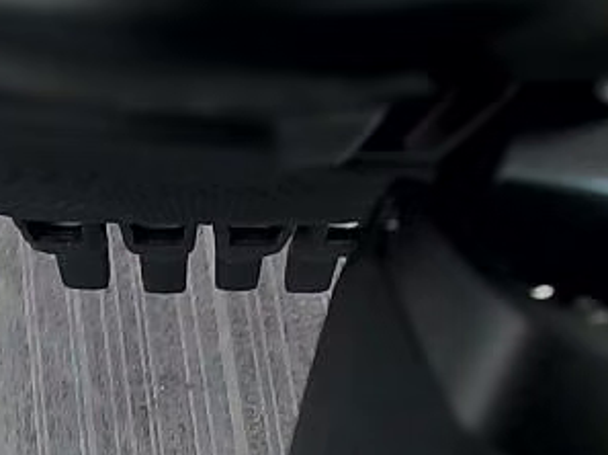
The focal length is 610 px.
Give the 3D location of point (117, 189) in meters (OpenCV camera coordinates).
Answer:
(-0.020, -0.004, 0.067)

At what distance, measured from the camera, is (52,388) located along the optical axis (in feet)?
1.865

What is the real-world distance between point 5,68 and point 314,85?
0.087 feet

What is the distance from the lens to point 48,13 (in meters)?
0.051

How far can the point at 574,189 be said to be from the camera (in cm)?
6.4

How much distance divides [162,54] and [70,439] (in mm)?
583

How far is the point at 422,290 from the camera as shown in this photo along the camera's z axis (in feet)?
0.204

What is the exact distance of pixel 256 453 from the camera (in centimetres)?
57.1

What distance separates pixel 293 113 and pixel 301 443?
0.130 ft

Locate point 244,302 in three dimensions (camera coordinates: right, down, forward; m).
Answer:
(-0.060, 0.076, 0.634)

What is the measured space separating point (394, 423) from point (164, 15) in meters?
0.043

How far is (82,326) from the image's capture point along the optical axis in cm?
59.9

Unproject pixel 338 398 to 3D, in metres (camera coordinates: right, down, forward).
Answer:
(0.004, 0.019, 0.069)

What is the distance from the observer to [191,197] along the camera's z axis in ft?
0.226

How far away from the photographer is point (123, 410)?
57.0cm

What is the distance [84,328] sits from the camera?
59.8 centimetres
